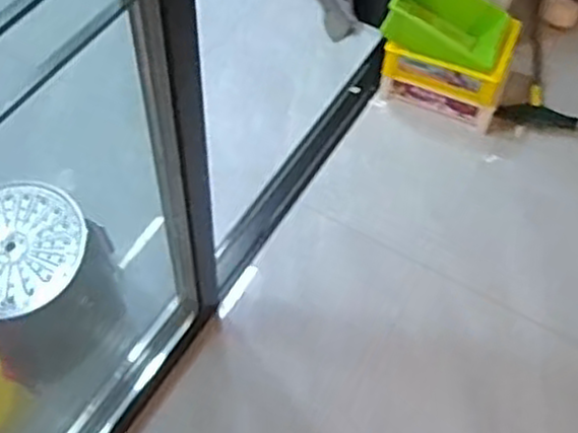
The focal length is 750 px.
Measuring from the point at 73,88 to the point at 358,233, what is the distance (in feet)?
2.986

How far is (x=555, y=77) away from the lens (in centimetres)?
206.9

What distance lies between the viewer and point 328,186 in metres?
1.878

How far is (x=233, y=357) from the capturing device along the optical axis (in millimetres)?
1721

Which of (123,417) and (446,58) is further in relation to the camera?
(446,58)

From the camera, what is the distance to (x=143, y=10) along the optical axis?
3.003 ft

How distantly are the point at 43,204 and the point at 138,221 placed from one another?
1.051 m

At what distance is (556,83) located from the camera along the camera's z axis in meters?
2.064

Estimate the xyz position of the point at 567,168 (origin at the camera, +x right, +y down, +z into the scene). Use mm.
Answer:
(724, -125, 1968)

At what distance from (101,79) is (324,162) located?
68.1 centimetres

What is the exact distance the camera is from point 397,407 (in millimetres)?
1551

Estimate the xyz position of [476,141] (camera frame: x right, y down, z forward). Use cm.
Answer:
(49.7, -19.9, 199.5)

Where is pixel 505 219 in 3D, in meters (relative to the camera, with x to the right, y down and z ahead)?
(0.542, 0.007, 1.898)

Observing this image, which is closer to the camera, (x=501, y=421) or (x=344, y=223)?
(x=501, y=421)

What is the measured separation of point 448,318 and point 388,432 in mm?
271

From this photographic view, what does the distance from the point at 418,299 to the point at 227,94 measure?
0.822 m

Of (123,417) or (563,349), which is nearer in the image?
(123,417)

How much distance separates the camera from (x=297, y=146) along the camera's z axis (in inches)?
77.00

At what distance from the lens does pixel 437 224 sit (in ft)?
6.111

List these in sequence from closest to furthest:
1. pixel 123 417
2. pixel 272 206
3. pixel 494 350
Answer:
pixel 123 417, pixel 494 350, pixel 272 206

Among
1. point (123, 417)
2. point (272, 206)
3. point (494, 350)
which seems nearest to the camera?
point (123, 417)

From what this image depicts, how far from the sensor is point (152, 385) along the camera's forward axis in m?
1.547

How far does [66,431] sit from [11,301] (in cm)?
30.4
